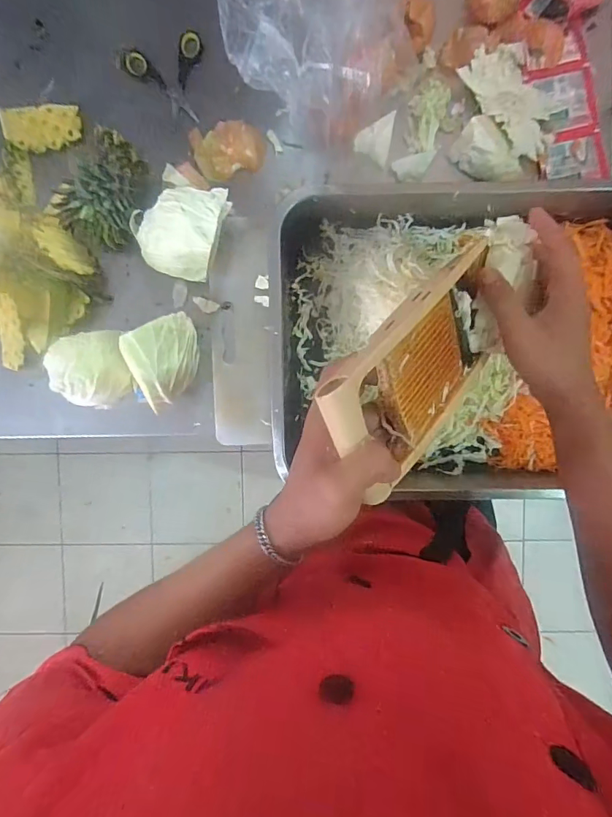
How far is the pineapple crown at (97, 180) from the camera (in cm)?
52.5
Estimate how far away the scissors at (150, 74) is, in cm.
55.7
